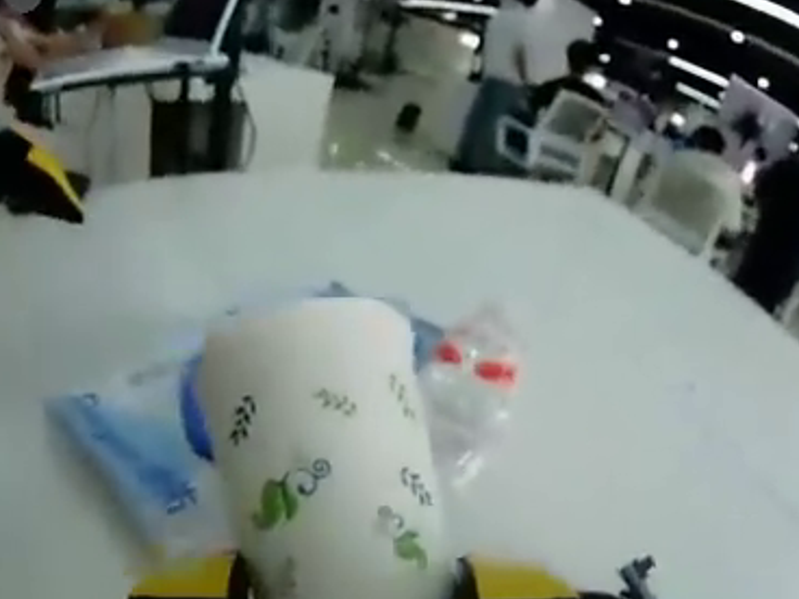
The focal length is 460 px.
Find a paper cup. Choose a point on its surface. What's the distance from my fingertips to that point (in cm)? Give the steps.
Where the fingertips would meet: pixel (389, 545), depth ≈ 12.8 cm
Paper cup: pixel (309, 389), depth ≈ 10.2 cm
Ahead = object depth − fingertip depth = 10.2 − 12.8 = -2.6 cm
Right of the fingertips ≈ -2.1 cm
Down from the fingertips ≈ -4.8 cm
Straight-line distance = √(ahead² + right² + down²) = √((-2.6)² + (-2.1)² + (-4.8)²) = 5.8 cm
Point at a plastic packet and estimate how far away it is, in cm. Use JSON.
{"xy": [467, 378], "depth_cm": 21.8}
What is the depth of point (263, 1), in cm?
387.8
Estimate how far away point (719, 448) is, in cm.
29.1
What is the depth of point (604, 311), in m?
0.429
